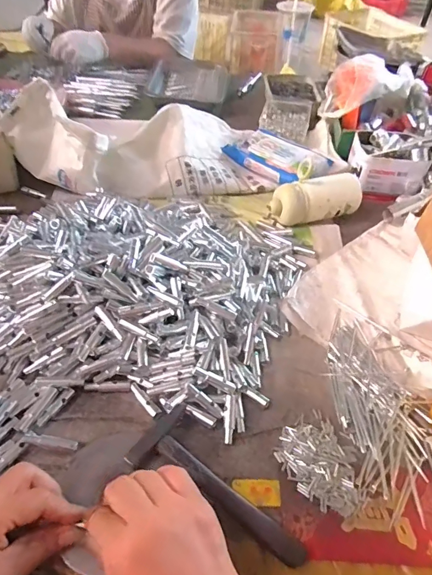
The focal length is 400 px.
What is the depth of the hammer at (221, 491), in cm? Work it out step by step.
Opposite edges: (162, 412), (295, 567)
Physical size across the view ≈ 18.8 cm
Size in pixels = sqrt((295 - 162)^2 + (567 - 412)^2) = 204 px
Depth = focal length * physical size / size in pixels = 400 * 18.8 / 204 = 36.9 cm
